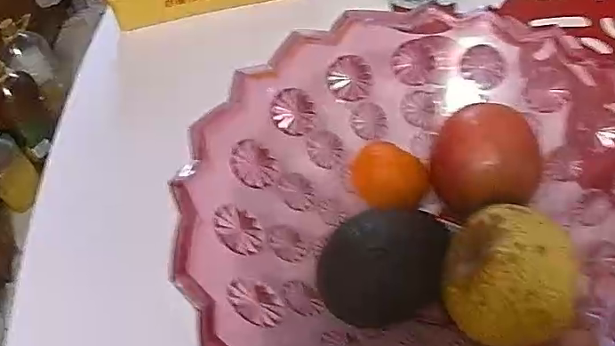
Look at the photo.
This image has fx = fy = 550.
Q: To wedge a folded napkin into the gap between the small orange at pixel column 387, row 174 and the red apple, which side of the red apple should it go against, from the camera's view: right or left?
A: Left.
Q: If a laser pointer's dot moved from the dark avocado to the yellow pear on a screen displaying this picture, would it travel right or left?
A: Right.
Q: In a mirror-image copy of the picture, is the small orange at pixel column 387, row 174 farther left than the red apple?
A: No.
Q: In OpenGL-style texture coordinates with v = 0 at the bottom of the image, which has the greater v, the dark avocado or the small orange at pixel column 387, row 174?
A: The small orange.
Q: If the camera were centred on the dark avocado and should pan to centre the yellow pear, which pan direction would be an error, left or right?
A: Left.
